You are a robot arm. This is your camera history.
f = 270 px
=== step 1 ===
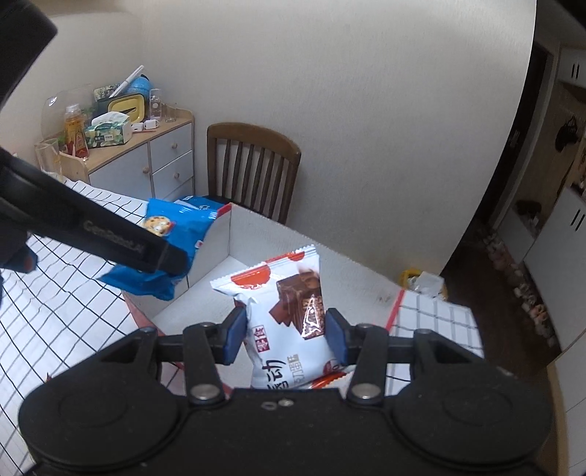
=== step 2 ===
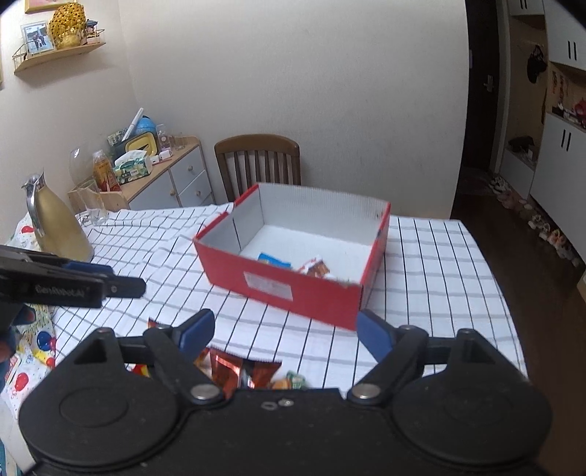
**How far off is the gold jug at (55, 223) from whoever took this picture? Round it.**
49 centimeters.

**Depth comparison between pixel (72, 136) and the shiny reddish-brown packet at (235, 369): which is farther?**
Pixel (72, 136).

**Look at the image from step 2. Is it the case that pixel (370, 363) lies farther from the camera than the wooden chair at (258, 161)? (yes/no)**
No.

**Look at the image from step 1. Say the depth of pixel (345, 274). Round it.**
35 centimeters.

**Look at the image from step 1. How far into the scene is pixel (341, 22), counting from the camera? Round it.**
69 centimeters.

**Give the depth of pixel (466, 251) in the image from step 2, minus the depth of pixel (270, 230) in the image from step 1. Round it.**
9 centimeters.

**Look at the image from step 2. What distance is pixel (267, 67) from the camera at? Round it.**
98 centimeters.

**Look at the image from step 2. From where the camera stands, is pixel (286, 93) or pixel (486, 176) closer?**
Pixel (286, 93).

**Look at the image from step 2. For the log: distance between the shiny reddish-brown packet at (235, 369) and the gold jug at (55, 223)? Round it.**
59 centimeters.

